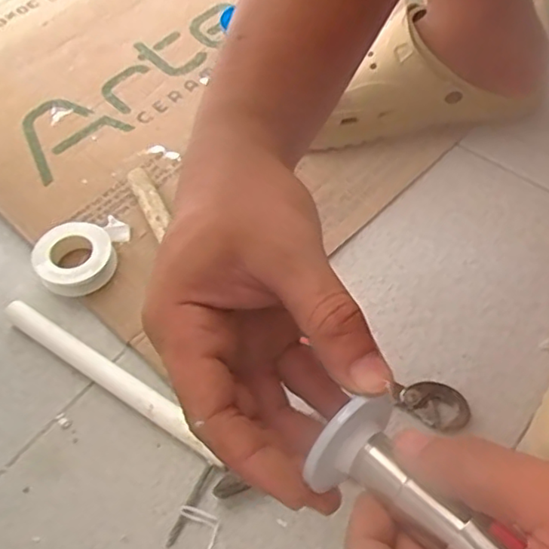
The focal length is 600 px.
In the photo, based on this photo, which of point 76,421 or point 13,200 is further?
point 13,200

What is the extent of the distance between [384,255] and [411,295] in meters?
0.047

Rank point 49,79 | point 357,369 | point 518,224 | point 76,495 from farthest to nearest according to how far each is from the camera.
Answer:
1. point 49,79
2. point 518,224
3. point 76,495
4. point 357,369

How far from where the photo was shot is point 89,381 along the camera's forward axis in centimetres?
50.1

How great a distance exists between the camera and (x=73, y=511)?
44.4 centimetres

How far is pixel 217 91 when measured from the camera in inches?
10.62

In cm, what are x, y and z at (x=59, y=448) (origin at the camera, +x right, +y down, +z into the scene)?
(-16.7, 13.6, 47.3)

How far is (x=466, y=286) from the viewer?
0.509 metres

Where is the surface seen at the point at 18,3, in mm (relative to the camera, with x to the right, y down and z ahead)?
(-294, -312, 741)

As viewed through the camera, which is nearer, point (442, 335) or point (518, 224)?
point (442, 335)

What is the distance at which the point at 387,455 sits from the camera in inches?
8.25

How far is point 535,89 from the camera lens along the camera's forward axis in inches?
22.08

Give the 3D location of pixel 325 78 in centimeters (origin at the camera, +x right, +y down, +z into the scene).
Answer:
(2.4, -9.0, 28.2)

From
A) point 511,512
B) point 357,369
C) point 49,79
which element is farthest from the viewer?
point 49,79

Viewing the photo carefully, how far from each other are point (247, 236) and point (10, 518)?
0.344 metres

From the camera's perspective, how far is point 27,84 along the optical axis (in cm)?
67.6

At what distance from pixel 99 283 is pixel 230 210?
33.4 centimetres

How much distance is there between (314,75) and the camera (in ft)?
0.912

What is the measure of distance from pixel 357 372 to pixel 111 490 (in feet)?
1.017

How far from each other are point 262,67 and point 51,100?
0.462 m

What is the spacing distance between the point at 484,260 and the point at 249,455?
371 mm

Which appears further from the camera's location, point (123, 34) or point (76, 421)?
point (123, 34)

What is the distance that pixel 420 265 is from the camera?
529 millimetres
